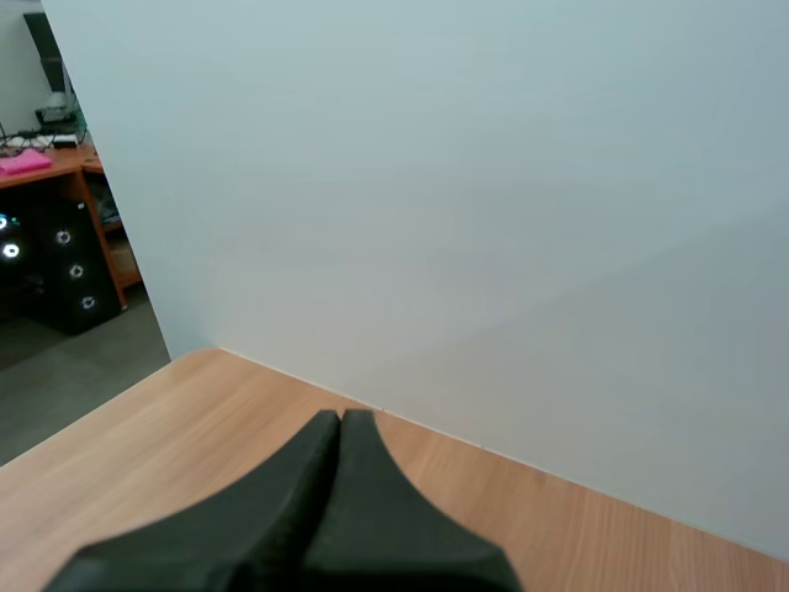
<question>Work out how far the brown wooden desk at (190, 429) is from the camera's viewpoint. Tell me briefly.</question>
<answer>60 cm from the camera.</answer>
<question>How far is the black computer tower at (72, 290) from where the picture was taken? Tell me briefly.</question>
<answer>207 cm, roughly.</answer>
